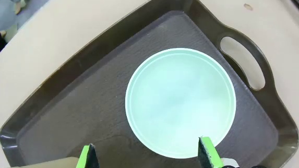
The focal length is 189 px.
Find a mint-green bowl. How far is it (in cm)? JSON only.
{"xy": [180, 102], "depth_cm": 19.8}
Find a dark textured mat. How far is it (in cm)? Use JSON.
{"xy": [79, 111], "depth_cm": 24.7}
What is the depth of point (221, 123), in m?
0.184
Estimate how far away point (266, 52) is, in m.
0.250
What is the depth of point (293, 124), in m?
0.208
